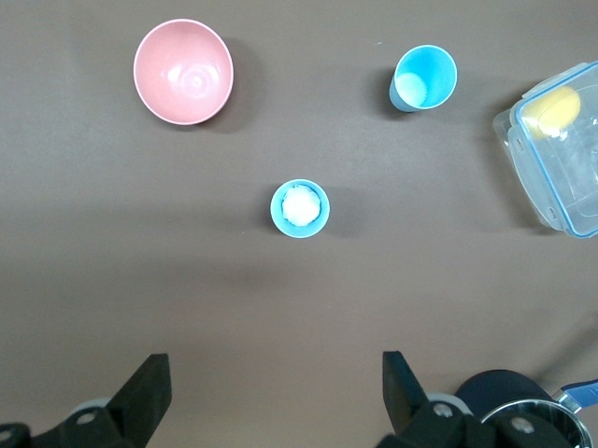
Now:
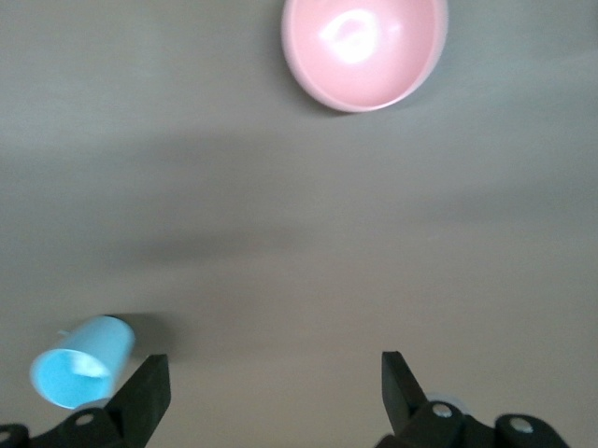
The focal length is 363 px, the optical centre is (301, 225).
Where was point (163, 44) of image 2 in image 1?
[70, 63]
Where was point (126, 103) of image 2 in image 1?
[38, 96]
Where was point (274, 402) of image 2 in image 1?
[106, 351]
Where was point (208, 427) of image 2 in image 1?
[50, 365]
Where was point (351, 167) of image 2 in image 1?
[184, 167]
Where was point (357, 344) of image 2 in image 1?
[177, 311]
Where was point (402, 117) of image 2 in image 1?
[222, 138]
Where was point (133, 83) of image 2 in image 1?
[45, 84]
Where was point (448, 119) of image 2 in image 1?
[254, 145]
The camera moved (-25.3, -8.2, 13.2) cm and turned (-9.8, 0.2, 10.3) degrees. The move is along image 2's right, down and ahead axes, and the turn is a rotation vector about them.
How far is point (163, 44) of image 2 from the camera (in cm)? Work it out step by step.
In image 1: (70, 63)
Lens distortion: small
Without the rotation = (70, 63) rotated by (9.8, -0.2, -10.3) degrees = (14, 32)
Shift in x = 14 - 163 = -149 px
Pixels from centre = 14 - 301 = -287 px
Depth = (focal length * move right - pixels from centre * move ahead) / shift = (363 * (-25.3) - (-287) * 13.2) / (-149) = (-9183.9 - (-3788.4)) / (-149) = -5395.5 / (-149) = 36.2 cm
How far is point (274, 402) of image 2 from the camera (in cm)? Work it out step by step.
In image 1: (106, 351)
Lens distortion: small
Without the rotation = (106, 351) rotated by (9.8, -0.2, -10.3) degrees = (133, 316)
Shift in x = 133 - 274 = -141 px
Pixels from centre = 133 - 301 = -168 px
Depth = (focal length * move right - pixels from centre * move ahead) / shift = (363 * (-25.3) - (-168) * 13.2) / (-141) = (-9183.9 - (-2217.6)) / (-141) = -6966.3 / (-141) = 49.4 cm
